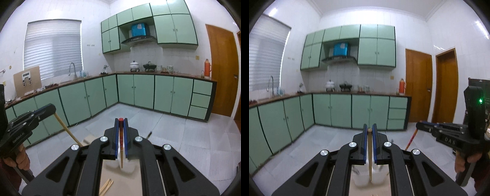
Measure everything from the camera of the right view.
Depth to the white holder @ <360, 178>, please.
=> approx. 27 cm
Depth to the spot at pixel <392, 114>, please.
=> approx. 179 cm
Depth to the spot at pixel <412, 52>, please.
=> approx. 204 cm
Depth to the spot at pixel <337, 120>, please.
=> approx. 186 cm
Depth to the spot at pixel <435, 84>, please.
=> approx. 209 cm
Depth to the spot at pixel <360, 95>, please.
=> approx. 174 cm
